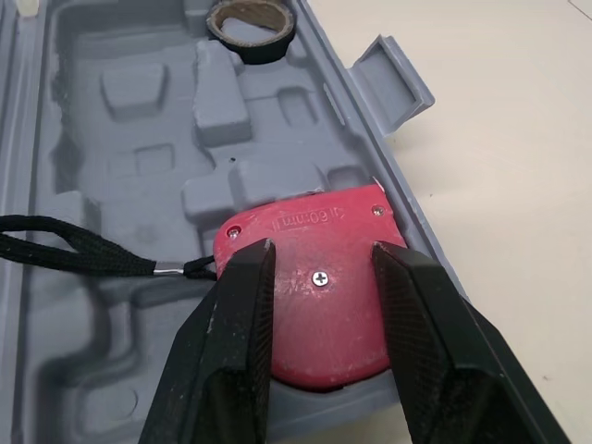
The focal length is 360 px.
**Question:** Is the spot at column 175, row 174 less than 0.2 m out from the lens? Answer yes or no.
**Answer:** yes

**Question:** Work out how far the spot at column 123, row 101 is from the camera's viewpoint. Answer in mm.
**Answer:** 151 mm or so.

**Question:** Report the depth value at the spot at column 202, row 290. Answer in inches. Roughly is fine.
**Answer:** 5 in from the camera.

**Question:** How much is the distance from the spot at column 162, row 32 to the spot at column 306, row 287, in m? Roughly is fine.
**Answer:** Just about 0.16 m.

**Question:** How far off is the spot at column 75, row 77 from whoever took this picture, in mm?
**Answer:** Its depth is about 158 mm.

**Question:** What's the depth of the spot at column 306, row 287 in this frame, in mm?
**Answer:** The depth is 101 mm.

